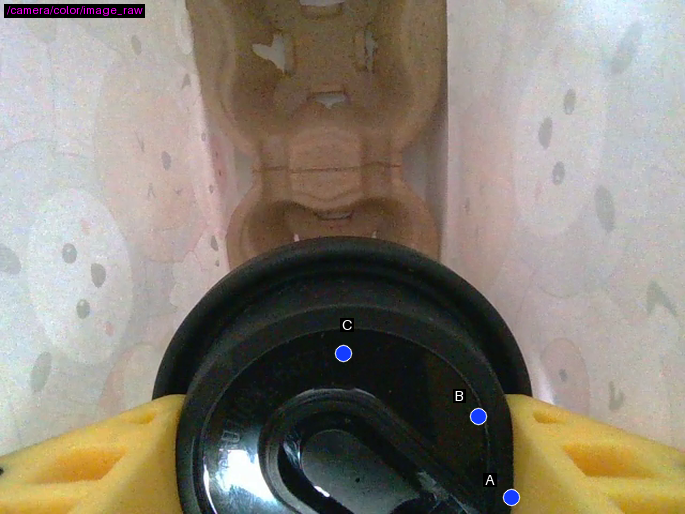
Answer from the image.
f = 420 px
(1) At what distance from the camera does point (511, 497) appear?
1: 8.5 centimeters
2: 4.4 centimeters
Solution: 1
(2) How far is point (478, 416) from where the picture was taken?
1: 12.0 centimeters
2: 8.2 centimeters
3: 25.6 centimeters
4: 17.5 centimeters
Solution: 2
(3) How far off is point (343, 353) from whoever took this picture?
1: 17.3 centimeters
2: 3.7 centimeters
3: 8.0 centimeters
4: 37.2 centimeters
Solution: 3
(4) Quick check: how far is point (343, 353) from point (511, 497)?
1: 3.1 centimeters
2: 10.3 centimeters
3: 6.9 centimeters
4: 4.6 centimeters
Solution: 4
